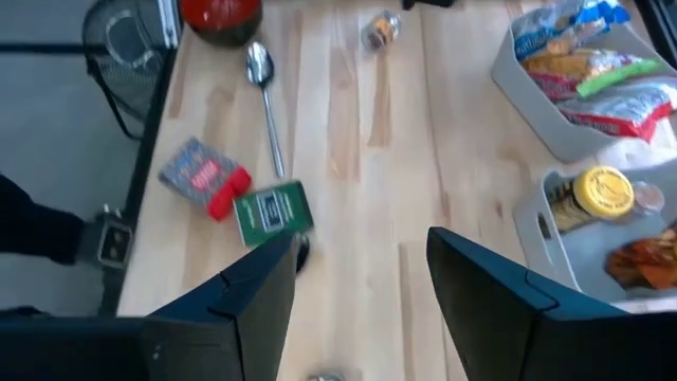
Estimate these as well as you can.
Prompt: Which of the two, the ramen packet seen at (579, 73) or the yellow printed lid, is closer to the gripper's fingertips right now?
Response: the yellow printed lid

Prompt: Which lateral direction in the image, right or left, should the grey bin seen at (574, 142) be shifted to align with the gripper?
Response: left

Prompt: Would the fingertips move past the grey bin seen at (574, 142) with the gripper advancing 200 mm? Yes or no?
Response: no

